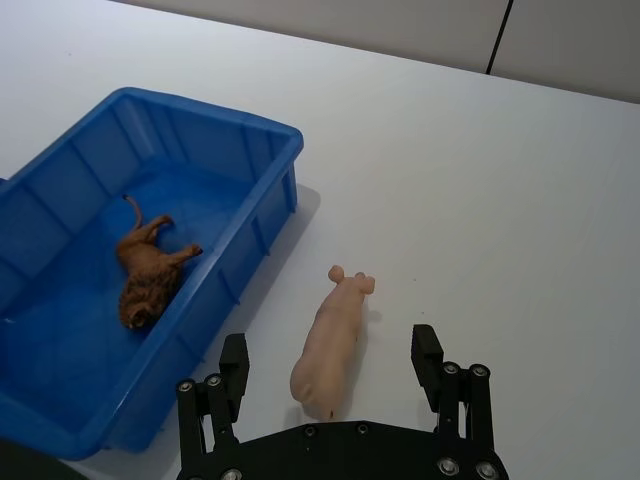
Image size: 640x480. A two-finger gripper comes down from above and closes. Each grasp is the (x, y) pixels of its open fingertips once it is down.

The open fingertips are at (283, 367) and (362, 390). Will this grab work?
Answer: Yes

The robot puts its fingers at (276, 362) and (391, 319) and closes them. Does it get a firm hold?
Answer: Yes

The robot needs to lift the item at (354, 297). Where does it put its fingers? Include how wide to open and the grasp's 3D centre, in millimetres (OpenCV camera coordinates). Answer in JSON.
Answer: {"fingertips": [[299, 330], [373, 353]], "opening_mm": 50, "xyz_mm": [12, 64, 250]}

